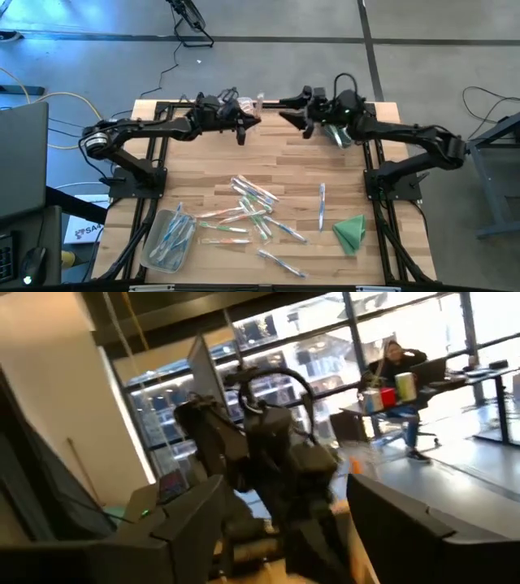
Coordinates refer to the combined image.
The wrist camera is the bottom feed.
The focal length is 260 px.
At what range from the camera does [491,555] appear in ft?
0.152

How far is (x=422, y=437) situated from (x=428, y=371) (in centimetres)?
122.8

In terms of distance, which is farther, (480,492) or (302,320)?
(302,320)

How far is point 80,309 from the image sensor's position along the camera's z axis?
2992 mm

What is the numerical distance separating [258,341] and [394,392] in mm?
1929

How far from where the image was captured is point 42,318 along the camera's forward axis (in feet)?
9.421

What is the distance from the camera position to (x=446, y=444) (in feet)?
9.874

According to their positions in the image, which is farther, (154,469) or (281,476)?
(154,469)

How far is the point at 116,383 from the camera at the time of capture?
3.250 meters

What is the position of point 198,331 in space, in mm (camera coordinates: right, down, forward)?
(-840, -1333, 3264)

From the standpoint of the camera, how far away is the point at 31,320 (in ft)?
9.323

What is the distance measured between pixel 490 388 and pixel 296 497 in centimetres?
425.1

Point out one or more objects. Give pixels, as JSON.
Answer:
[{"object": "seated person", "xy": [400, 369]}]

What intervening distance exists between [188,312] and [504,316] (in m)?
4.184

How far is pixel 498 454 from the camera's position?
8.148 ft

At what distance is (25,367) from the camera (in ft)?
9.516

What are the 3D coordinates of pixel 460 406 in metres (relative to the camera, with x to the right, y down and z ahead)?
(2.640, -0.423, 3.516)
